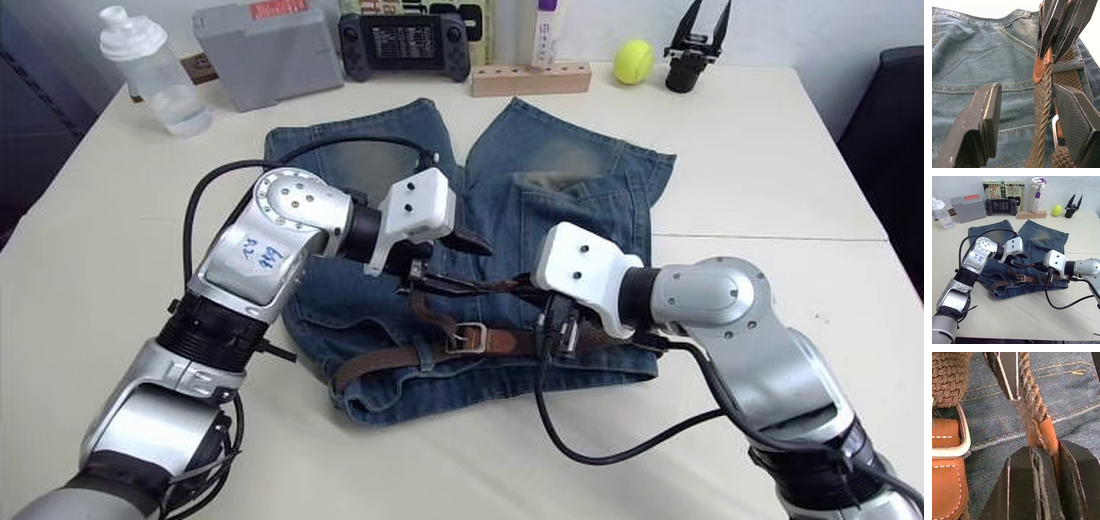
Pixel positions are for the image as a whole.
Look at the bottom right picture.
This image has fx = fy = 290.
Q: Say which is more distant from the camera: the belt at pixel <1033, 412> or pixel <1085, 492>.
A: belt at pixel <1033, 412>
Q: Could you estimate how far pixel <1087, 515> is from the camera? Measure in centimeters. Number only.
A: 6.2
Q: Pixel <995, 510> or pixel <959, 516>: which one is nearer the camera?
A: pixel <995, 510>
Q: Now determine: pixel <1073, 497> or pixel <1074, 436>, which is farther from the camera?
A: pixel <1074, 436>
